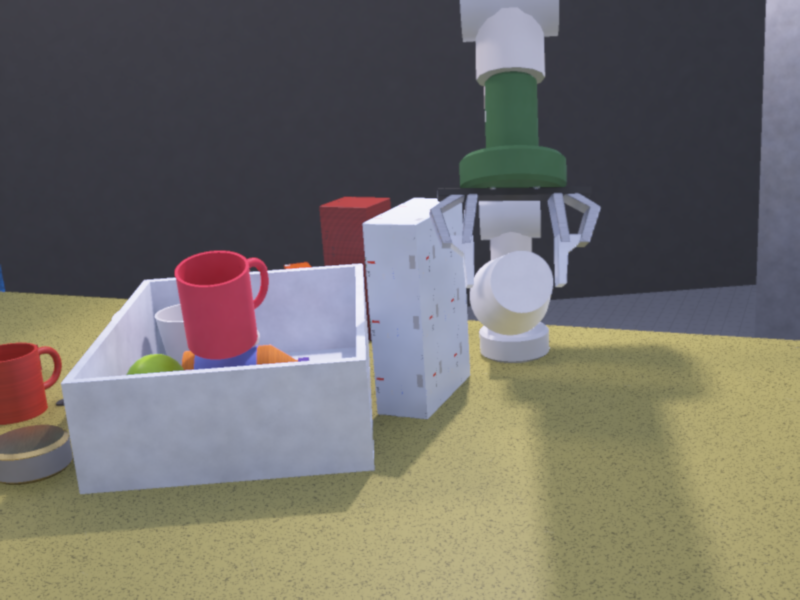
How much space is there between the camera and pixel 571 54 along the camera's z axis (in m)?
3.753

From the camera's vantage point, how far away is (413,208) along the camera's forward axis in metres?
1.145

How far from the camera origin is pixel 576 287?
4008mm

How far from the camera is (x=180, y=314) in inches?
51.98

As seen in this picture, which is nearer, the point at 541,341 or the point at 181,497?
the point at 181,497

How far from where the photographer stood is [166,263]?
3.912 meters

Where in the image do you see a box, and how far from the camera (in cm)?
(415, 309), 108.5 cm

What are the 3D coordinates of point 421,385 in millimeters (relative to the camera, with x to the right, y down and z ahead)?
(24, 97, 1109)

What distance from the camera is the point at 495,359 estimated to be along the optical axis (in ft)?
4.217

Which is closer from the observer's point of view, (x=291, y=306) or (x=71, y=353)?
(x=291, y=306)

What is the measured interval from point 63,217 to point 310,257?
3.208 ft

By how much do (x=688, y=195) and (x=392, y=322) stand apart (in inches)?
121.36

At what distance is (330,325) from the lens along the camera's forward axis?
4.483ft

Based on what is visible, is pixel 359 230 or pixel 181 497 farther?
pixel 359 230

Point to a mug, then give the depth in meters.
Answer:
(219, 306), 1.087 meters

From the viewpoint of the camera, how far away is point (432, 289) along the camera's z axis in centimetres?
111.2

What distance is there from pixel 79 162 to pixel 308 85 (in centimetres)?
93.7

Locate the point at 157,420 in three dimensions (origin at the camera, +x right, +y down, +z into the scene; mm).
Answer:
(-242, 120, 977)

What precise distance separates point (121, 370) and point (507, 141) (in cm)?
61.0
